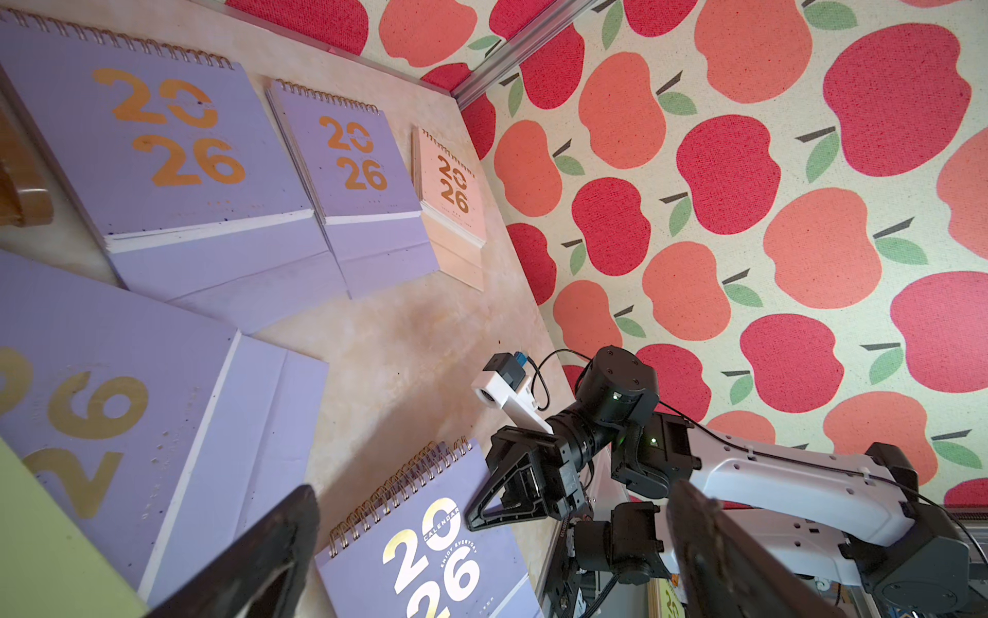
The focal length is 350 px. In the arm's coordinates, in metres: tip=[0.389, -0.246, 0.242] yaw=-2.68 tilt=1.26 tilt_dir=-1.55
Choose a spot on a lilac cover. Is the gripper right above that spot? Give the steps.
Lilac cover: pixel (101, 172)
Where the gripper would land: (196, 520)
Error right in the picture ~ -0.120 m
Error up in the picture ~ 0.169 m
Picture right, in the arm's axes = (cos(yaw), sin(yaw)) = (cos(-2.68), sin(-2.68)) = (-0.895, -0.445)
Picture up, in the arm's axes = (-sin(yaw), cos(yaw)) = (0.445, -0.895)
Move = error right * picture right + error up * picture up = -0.120 * (-0.895, -0.445) + 0.169 * (0.445, -0.895) = (0.183, -0.098) m
Target = tip + move = (0.389, -0.246) + (0.183, -0.098) = (0.572, -0.344) m
Distance to move = sqrt(0.183**2 + (-0.098)**2) = 0.208 m
Lined up (within 0.02 m)? 0.208 >= 0.02, so no
